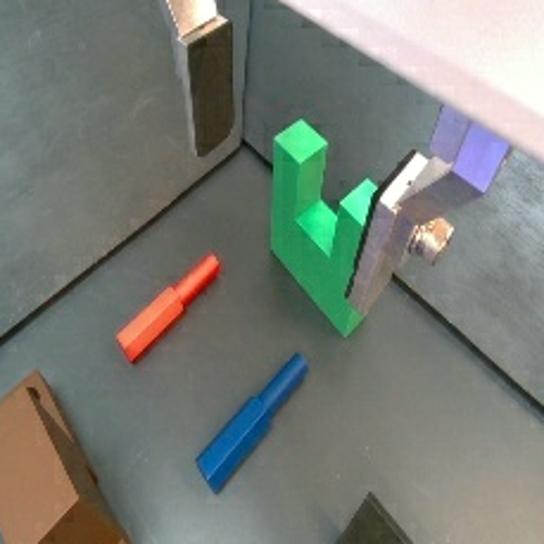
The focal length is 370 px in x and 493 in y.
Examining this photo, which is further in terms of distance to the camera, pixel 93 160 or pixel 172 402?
pixel 93 160

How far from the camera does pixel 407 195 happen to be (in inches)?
4.30

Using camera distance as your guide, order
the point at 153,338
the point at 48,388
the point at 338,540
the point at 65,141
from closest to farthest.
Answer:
the point at 338,540
the point at 48,388
the point at 153,338
the point at 65,141

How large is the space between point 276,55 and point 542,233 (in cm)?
28.6

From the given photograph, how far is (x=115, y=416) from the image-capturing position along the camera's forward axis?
11.18 inches

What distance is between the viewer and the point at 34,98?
31.1cm

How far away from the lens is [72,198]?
33.2cm

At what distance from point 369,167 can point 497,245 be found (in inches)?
4.84

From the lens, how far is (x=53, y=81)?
0.319 m

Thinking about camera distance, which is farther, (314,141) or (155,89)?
(155,89)

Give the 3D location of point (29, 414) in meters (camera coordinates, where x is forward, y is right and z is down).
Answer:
(0.181, -0.123, 0.054)

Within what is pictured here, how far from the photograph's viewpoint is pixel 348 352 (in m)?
0.319

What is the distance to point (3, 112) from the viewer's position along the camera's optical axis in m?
0.298

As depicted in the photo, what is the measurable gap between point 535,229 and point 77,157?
392 mm

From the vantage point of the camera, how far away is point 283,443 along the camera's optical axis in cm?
28.1

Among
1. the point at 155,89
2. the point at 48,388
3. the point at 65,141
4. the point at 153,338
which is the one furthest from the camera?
the point at 155,89

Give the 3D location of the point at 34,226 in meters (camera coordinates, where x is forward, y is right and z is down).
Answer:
(0.314, -0.207, -0.030)

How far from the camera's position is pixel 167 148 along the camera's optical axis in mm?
382

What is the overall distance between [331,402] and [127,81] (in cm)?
29.3

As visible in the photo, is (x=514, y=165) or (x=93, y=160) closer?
(x=514, y=165)

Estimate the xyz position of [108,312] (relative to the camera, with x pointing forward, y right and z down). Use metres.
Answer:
(0.328, -0.148, 0.027)

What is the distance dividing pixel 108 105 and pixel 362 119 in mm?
245

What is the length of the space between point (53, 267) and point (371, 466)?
0.973 feet
